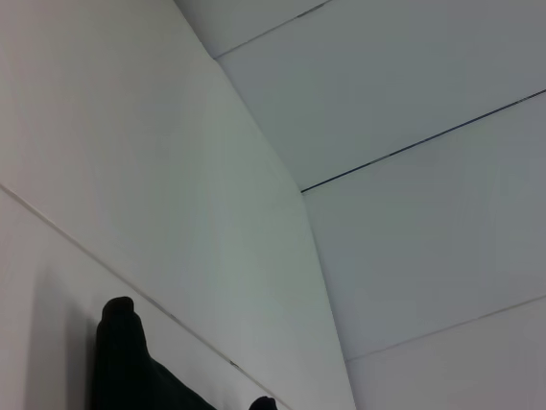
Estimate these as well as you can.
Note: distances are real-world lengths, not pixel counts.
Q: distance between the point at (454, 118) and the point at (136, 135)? 80cm
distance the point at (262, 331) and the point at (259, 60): 51cm
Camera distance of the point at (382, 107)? 114cm
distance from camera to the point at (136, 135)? 55cm
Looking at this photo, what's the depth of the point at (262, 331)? 68cm
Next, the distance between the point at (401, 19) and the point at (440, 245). 41cm
